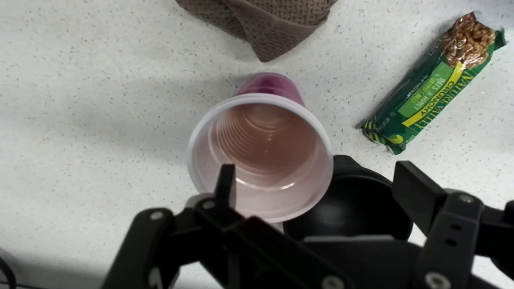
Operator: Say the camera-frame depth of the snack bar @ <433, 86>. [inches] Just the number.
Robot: 9.9
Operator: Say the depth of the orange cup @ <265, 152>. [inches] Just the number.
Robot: 9.4
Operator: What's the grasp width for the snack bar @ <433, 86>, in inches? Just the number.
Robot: 1.7
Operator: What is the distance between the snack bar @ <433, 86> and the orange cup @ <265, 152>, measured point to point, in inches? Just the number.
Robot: 6.1
